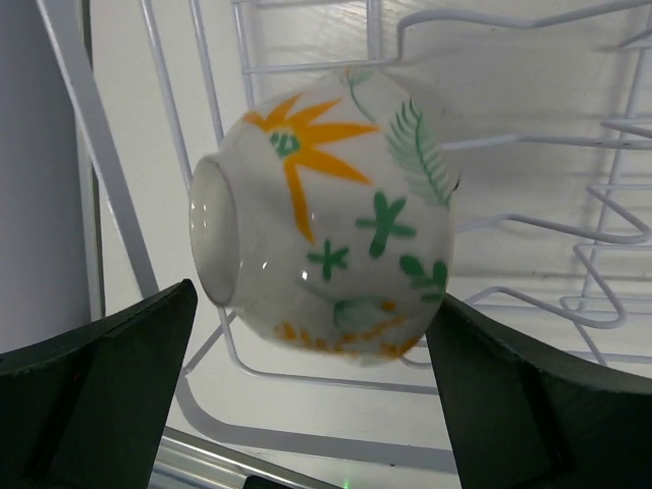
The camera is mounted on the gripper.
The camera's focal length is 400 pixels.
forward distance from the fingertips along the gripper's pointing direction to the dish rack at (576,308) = 4.5 centimetres.
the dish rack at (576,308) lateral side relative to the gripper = Right.
